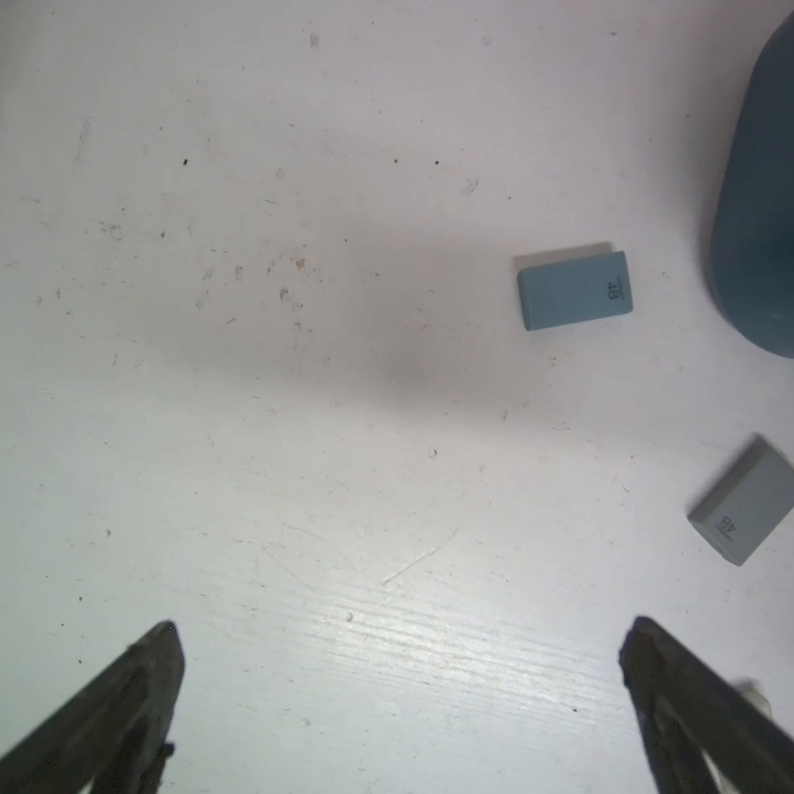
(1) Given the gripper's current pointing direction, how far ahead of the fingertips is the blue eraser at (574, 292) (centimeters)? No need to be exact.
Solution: Around 12 cm.
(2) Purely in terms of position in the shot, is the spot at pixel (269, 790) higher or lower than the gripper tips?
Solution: Lower.
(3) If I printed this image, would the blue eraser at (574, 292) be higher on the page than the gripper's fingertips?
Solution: Yes.
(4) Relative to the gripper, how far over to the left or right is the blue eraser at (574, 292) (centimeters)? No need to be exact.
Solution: Right 7 cm.
